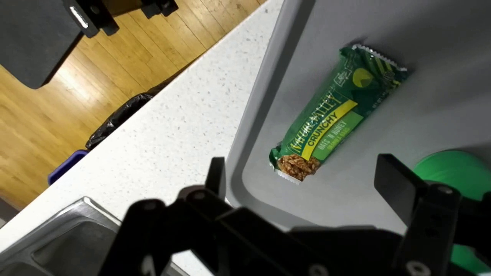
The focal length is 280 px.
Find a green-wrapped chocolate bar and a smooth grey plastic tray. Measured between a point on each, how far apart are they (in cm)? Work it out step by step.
Green-wrapped chocolate bar: at (365, 77), depth ~ 20.3 cm
Smooth grey plastic tray: at (432, 33), depth ~ 19.5 cm
Difference in the image plane ~ 5.1 cm
Depth difference = 20.3 - 19.5 = 0.8 cm
Straight-line distance = sqrt(difference in the image plane**2 + depth difference**2) = sqrt(5.1**2 + 0.8**2) = 5.2 cm
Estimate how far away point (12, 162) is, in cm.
224.4
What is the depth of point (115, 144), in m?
0.350
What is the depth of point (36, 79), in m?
0.371
